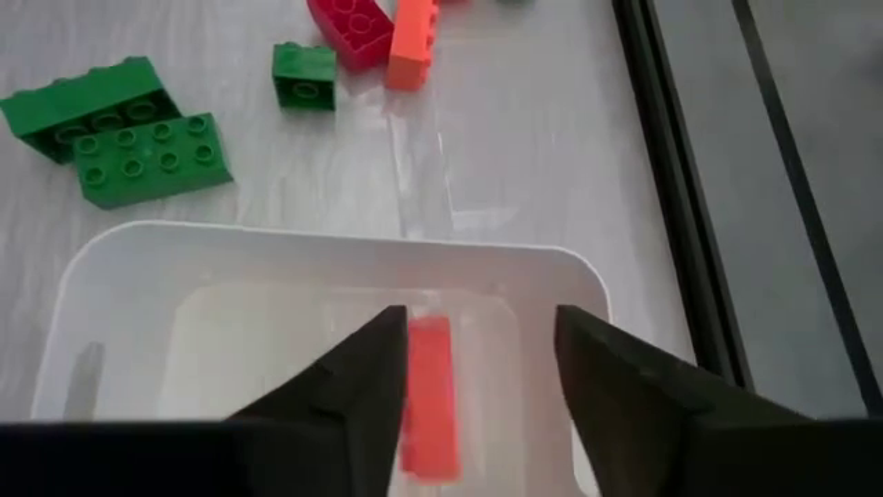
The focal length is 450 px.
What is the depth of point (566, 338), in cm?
10.1
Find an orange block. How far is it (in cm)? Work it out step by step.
Pixel: (400, 80)
Opposite edges: (392, 41), (431, 47)
Size in pixels = sqrt((431 - 392)^2 + (47 - 41)^2) = 39 px
True size ≈ 2.2 cm
Distance = focal length * true size / size in pixels = 450 * 2.2 / 39 = 25.4 cm
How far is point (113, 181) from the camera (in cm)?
21.5
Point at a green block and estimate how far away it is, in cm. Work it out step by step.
Pixel: (152, 160)
Opposite edges: (144, 126), (159, 196)
Size in pixels = sqrt((159 - 144)^2 + (196 - 126)^2) = 72 px
True size ≈ 3.5 cm
Distance = focal length * true size / size in pixels = 450 * 3.5 / 72 = 21.9 cm
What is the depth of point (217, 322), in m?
0.227
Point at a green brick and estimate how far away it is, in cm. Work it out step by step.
Pixel: (305, 66)
Opposite edges: (272, 74), (334, 77)
Size in pixels = sqrt((334 - 272)^2 + (77 - 74)^2) = 62 px
True size ≈ 3.2 cm
Distance = focal length * true size / size in pixels = 450 * 3.2 / 62 = 23.2 cm
